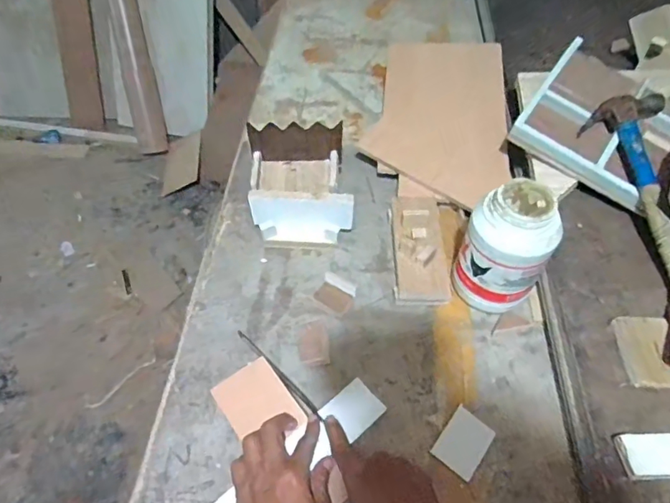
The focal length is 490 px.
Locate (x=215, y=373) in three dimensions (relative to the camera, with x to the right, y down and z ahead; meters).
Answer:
(-0.137, 0.140, 0.564)

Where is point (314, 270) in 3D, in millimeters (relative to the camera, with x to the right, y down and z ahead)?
(-27, 25, 658)

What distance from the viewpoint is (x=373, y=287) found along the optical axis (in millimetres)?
642

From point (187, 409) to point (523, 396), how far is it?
0.375 metres

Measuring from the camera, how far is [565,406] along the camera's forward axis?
0.528m

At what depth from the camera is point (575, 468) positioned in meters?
0.498

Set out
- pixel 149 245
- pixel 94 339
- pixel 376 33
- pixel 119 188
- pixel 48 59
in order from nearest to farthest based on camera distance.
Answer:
pixel 376 33
pixel 94 339
pixel 149 245
pixel 119 188
pixel 48 59

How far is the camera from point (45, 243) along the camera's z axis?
183.9 cm

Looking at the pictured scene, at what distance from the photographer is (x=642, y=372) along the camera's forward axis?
50.7 cm

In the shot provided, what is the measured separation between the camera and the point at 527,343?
58.2cm

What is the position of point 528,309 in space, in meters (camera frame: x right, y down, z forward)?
(0.240, 0.072, 0.611)

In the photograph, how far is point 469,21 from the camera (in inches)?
43.33

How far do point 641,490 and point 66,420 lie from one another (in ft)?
4.531

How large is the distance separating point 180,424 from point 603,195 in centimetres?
59.6

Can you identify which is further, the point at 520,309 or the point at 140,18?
the point at 140,18

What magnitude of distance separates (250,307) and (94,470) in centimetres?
100.5

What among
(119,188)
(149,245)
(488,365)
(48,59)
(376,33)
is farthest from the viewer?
(48,59)

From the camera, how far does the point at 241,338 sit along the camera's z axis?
59.0cm

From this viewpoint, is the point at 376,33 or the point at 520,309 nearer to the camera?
the point at 520,309

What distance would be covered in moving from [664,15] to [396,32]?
50.6 centimetres

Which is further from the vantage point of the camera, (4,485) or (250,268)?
(4,485)

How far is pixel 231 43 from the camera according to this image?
7.188ft

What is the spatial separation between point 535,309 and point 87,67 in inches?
88.16
